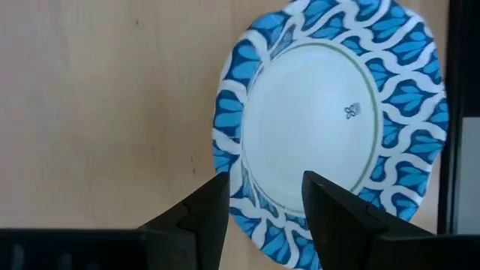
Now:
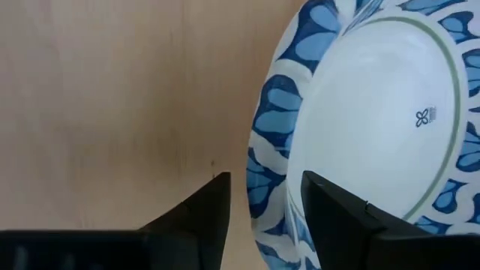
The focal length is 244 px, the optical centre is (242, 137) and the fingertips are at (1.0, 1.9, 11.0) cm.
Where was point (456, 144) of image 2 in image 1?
[379, 128]
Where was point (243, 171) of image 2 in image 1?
[211, 157]
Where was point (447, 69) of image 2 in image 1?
[359, 74]
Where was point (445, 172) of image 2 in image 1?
[376, 151]
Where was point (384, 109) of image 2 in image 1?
[318, 107]
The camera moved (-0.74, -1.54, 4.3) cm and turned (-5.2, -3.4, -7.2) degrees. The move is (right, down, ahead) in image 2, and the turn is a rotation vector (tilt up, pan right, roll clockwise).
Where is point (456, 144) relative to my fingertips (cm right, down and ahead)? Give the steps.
In image 1: (379, 128)
Lens distortion: small
With the camera's turn undone = (379, 128) rotated by (5.2, 3.4, 7.2) degrees = (401, 124)
Disparity in x = 401 − 456 = -55 px
Pixels from centre = 401 − 242 = 159 px
Depth = (focal length × move right − pixels from centre × move ahead) / disparity = (244 × (-0.74) − 159 × 4.3) / (-55) = (-180.56 − 683.7) / (-55) = -864.26 / (-55) = 15.7 cm
Right of the camera ≈ 14.0 cm
Down from the camera ≈ 0.4 cm
Offset = (right, down, depth) − fingertips = (14.0, 0.4, 15.7) − (1.0, 1.9, 11.0) = (13.0, -1.5, 4.7) cm
Would the fingertips close on that exact spot? no
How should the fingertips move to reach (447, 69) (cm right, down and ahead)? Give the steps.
In image 1: (359, 74)
Lens distortion: small
With the camera's turn undone = (359, 74) rotated by (5.2, 3.4, 7.2) degrees = (390, 65)
Disparity in x = 390 − 447 = -57 px
Pixels from centre = 390 − 242 = 148 px
Depth = (focal length × move right − pixels from centre × move ahead) / disparity = (244 × (-0.74) − 148 × 4.3) / (-57) = (-180.56 − 636.4) / (-57) = -816.96 / (-57) = 14.3 cm
Right of the camera ≈ 12.2 cm
Down from the camera ≈ -4.1 cm
Offset = (right, down, depth) − fingertips = (12.2, -4.1, 14.3) − (1.0, 1.9, 11.0) = (11.2, -6.0, 3.3) cm
Would the fingertips close on that exact spot? no
